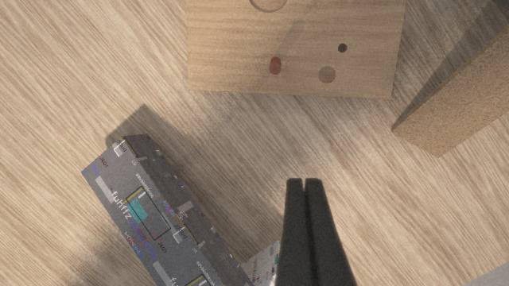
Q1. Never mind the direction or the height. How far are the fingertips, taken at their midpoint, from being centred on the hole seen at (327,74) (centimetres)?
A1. 3.3

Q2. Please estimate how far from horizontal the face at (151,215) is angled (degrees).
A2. 17

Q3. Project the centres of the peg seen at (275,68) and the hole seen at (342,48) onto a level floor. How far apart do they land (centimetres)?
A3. 5.3

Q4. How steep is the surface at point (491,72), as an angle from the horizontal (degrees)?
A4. 32

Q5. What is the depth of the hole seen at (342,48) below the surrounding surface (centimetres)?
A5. 0.8

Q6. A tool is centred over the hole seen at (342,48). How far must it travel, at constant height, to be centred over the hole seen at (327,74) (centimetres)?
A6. 2.4

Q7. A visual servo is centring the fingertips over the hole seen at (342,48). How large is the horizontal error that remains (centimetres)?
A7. 5.0

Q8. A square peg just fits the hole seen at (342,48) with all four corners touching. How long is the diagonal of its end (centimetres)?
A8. 0.7

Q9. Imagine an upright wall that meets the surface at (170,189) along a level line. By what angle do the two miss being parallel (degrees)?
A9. 0

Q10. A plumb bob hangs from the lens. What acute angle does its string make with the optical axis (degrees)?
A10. 19

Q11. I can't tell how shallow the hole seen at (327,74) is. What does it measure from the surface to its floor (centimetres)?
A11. 0.4

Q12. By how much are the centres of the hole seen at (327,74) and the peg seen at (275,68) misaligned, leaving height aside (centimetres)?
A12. 4.3

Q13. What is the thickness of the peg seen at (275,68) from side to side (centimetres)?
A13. 0.8

